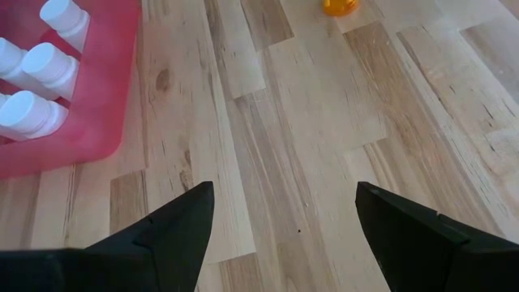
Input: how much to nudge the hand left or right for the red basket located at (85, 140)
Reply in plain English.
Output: 6.9 inches to the left.
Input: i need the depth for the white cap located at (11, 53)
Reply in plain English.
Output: 10.7 inches from the camera.
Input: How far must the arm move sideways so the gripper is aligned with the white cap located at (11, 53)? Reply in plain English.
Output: 10.8 inches to the left, roughly.
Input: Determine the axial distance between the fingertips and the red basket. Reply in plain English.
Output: 5.2 inches in the pointing direction.
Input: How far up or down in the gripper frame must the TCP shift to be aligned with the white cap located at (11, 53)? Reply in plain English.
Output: That's 2.0 inches up, gripper frame.
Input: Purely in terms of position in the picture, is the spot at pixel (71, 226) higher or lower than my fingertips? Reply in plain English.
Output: In the picture, the spot at pixel (71, 226) appears lower than the fingertips.
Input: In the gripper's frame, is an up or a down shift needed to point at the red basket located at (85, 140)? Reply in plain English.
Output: Shift down.
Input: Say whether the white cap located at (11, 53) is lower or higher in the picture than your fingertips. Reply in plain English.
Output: The white cap located at (11, 53) is higher in the picture.
